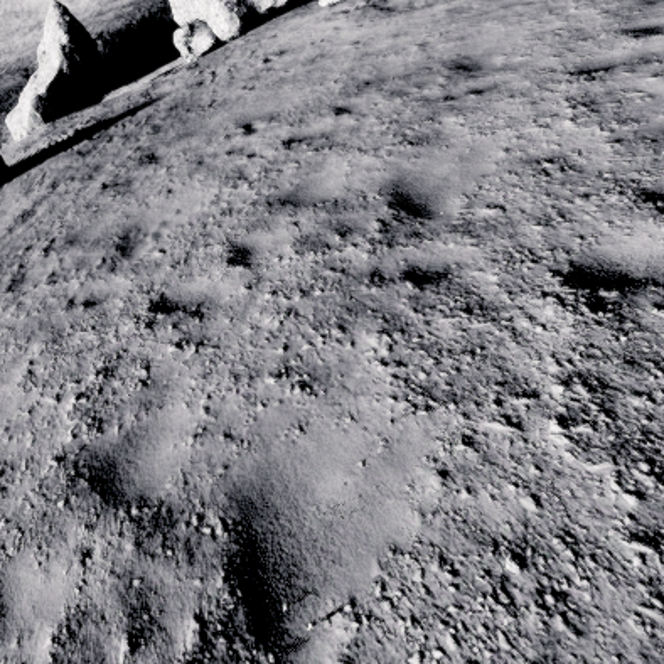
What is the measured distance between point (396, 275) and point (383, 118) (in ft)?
13.2

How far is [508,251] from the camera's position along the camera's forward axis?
15.2ft

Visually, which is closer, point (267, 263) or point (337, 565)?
point (337, 565)

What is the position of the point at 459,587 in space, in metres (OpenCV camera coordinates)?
(0.62, 1.26, 2.68)

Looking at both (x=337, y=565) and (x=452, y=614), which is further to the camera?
(x=337, y=565)

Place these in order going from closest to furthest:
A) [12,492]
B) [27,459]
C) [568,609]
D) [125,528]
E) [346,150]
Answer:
[568,609]
[125,528]
[12,492]
[27,459]
[346,150]

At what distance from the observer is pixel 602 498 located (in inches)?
112

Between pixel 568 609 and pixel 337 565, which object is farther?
pixel 337 565

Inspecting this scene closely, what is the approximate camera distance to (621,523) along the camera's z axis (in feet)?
8.90

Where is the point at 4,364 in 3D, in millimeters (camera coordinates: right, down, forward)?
(-3780, 380, 5940)

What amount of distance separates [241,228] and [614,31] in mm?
5613

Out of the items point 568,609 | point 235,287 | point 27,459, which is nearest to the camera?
point 568,609

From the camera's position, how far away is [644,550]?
259 centimetres

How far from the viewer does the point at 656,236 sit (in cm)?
420

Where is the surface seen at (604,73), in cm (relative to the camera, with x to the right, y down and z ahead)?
(316, -303, 664)

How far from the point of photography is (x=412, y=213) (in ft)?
18.4

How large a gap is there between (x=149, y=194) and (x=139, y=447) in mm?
6062

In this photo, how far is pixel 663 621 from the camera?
7.74 ft

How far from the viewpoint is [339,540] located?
3.05m

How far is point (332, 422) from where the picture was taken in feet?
12.3

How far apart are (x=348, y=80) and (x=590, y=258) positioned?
24.8 feet

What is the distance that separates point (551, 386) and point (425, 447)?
87 centimetres

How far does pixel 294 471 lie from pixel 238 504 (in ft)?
1.37
